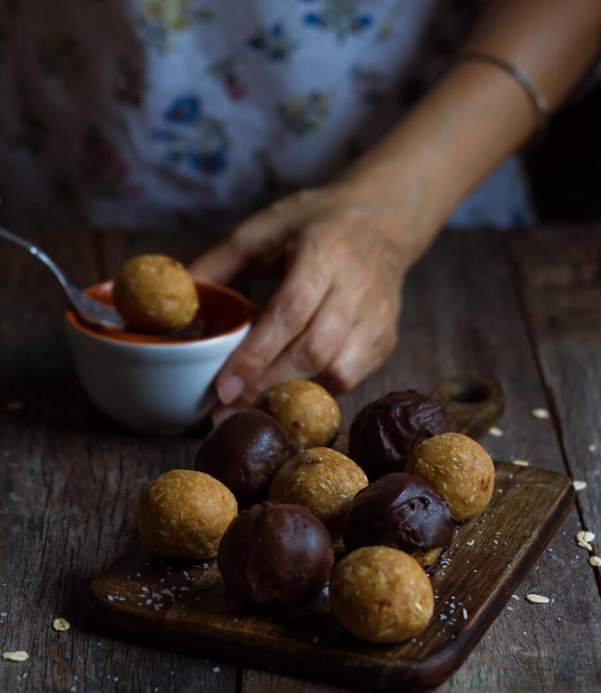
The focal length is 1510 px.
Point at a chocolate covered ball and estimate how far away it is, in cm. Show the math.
Location: (275, 556)
Edges: (220, 572), (331, 540)
Span in the image = √((331 - 220)² + (572 - 540)²) = 116 px
Physical span ≈ 4.2 cm
Distance = focal length · physical span / span in the image = 1510 · 4.2 / 116 = 54.7 cm
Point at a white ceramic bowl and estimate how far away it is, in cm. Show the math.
Location: (158, 363)
Edges: (83, 387), (250, 327)
Span in the image = √((250 - 83)² + (387 - 327)²) = 177 px
Physical span ≈ 7.9 cm
Distance = focal length · physical span / span in the image = 1510 · 7.9 / 177 = 67.4 cm
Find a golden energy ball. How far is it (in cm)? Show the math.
Location: (381, 595)
Edges: (334, 571), (430, 618)
Span in the image = √((430 - 334)² + (618 - 571)²) = 107 px
Physical span ≈ 3.8 cm
Distance = focal length · physical span / span in the image = 1510 · 3.8 / 107 = 53.6 cm
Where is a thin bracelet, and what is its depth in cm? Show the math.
Location: (518, 78)
Edges: (459, 53), (549, 109)
Span in the image = √((549 - 459)² + (109 - 53)²) = 106 px
Physical span ≈ 6.0 cm
Distance = focal length · physical span / span in the image = 1510 · 6.0 / 106 = 85.5 cm
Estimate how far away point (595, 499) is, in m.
0.646
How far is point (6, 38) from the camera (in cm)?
88.2
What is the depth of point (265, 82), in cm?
87.2
